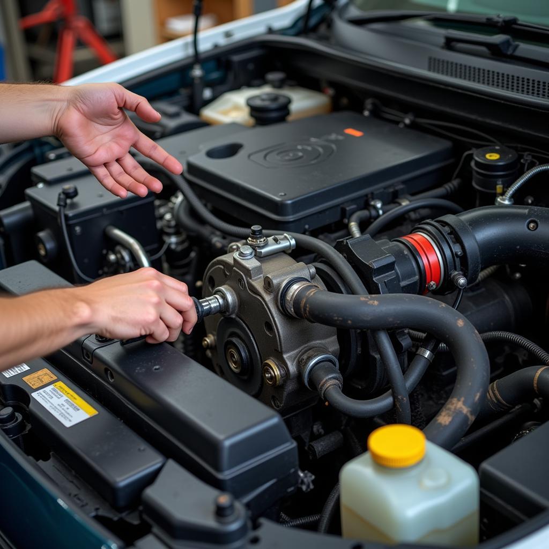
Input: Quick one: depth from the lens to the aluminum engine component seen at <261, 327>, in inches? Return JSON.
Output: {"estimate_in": 61.1}
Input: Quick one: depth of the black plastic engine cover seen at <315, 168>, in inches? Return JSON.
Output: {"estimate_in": 71.7}
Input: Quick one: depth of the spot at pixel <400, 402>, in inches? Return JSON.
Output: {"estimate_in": 58.4}
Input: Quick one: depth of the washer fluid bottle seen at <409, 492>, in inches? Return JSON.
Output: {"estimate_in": 50.3}
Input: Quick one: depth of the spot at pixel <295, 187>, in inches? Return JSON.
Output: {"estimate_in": 68.9}
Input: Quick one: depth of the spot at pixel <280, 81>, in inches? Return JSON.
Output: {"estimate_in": 92.3}
